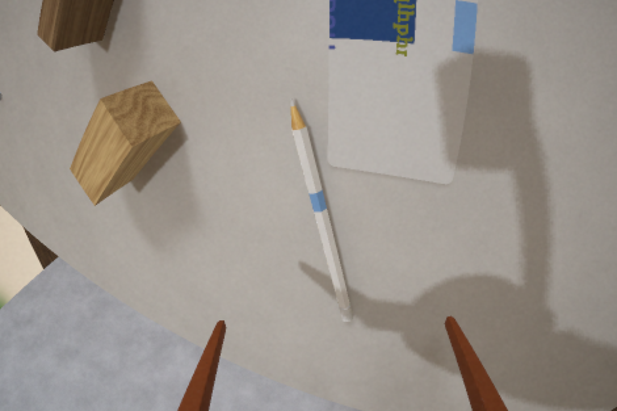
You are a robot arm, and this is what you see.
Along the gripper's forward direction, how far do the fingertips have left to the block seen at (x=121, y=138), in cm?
4.5 cm from the fingertips.
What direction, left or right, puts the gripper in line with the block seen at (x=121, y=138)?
That's left.
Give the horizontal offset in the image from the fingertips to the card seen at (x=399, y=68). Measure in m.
0.022 m right, roughly.
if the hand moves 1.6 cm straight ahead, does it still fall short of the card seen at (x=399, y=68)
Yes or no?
Yes
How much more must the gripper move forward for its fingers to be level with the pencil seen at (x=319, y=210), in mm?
Approx. 46 mm.
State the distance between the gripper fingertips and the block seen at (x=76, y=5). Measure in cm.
Distance is 19.5 cm.
